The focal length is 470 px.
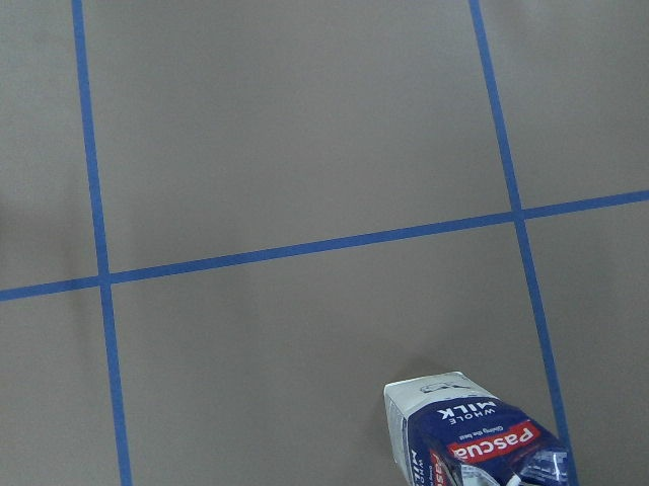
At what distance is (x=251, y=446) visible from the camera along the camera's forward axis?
43.3cm

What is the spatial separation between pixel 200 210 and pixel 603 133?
40.7 cm

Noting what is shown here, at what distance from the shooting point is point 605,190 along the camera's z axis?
464mm

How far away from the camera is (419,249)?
0.46 meters

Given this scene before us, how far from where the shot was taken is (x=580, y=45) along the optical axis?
1.577 feet

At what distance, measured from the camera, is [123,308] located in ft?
1.46

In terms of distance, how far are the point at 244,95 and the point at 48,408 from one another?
35.0 centimetres

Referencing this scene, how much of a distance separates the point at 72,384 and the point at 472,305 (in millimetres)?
381

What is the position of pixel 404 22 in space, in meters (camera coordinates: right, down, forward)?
(0.081, -0.228, 0.480)

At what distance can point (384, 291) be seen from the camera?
1.479 ft

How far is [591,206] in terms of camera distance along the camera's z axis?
463 mm

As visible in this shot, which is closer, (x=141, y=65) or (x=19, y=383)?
(x=19, y=383)

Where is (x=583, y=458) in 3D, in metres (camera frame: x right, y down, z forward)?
(0.240, 0.198, 0.436)

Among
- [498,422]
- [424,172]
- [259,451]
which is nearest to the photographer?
[498,422]

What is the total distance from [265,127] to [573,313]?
34.9cm

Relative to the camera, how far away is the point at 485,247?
457 mm

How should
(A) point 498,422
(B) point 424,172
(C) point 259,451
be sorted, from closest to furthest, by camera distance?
(A) point 498,422 → (C) point 259,451 → (B) point 424,172

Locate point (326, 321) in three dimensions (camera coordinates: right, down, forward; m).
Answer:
(0.001, 0.072, 0.447)

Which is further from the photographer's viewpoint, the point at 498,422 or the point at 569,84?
the point at 569,84

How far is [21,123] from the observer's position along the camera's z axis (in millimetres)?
463

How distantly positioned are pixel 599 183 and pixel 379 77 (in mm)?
242

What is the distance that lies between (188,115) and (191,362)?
0.786 feet
